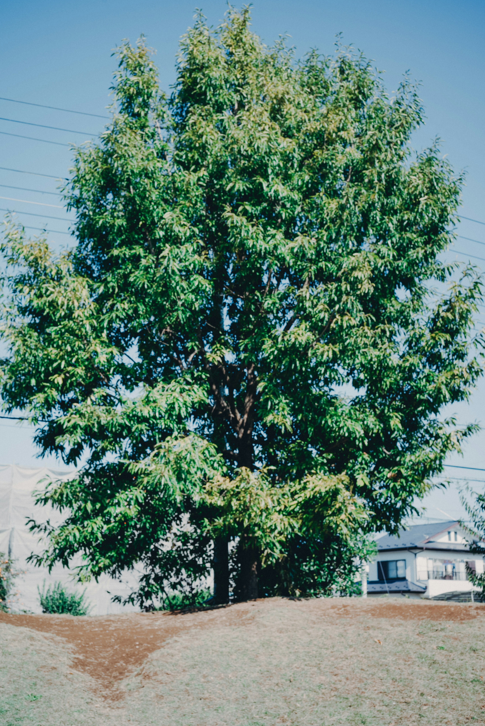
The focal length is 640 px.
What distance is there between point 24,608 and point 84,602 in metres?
2.83

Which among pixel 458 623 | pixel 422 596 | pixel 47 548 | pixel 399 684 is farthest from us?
pixel 422 596

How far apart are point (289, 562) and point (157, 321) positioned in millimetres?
6188

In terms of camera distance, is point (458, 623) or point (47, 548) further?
point (47, 548)

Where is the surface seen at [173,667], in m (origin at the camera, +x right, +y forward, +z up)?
(-1.03, 9.43, -4.54)

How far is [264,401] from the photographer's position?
1275 centimetres

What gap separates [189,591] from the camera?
15517 mm

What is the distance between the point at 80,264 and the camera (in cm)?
1399

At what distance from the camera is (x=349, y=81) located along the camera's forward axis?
15278 millimetres

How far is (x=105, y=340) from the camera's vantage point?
12480 mm

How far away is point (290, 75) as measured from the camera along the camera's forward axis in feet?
50.3

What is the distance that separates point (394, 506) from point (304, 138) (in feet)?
27.1

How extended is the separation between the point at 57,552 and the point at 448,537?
132ft

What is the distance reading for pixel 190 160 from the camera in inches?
543

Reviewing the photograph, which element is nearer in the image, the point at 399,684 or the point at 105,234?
the point at 399,684

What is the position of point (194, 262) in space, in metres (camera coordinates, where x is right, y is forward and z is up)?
(-0.95, 12.72, 2.01)

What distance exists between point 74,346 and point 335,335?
500 centimetres

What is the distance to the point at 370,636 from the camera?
395 inches

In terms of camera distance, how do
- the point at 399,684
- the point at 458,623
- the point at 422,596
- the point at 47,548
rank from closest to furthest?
the point at 399,684, the point at 458,623, the point at 47,548, the point at 422,596

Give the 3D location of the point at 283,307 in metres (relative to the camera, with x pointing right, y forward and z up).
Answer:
(0.89, 13.69, 1.19)

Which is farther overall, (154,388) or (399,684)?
(154,388)

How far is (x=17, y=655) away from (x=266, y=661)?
3.74 meters

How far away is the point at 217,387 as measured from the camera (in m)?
14.4
